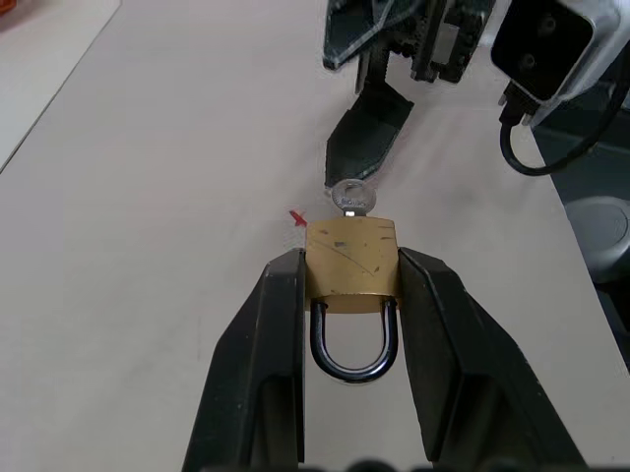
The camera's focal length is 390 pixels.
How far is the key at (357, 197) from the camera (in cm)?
12.4
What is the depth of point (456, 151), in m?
0.27
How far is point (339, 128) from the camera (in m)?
0.22
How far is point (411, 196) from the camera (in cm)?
24.9
